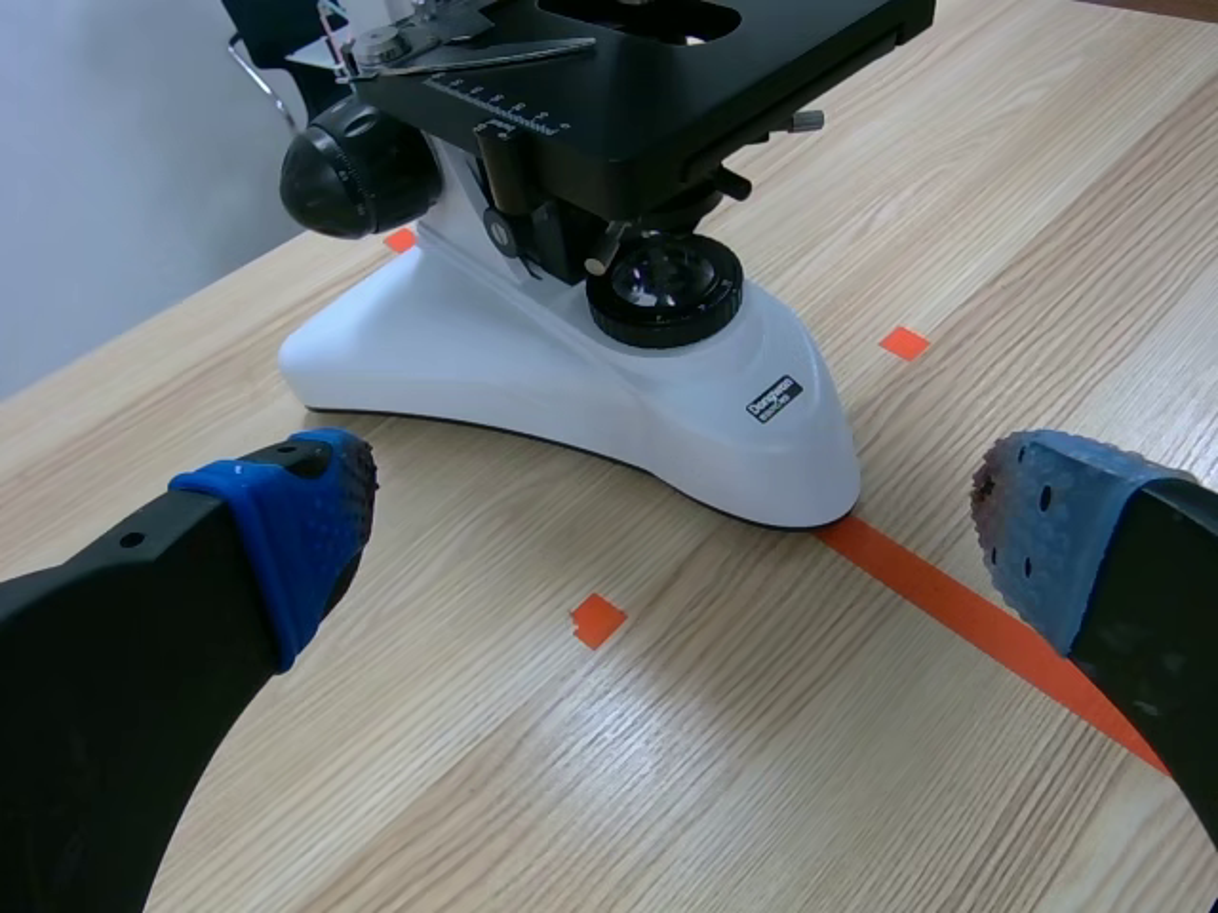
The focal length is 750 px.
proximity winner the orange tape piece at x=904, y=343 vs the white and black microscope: the white and black microscope
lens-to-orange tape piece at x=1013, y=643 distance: 0.278 m
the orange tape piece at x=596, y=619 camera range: 0.309 m
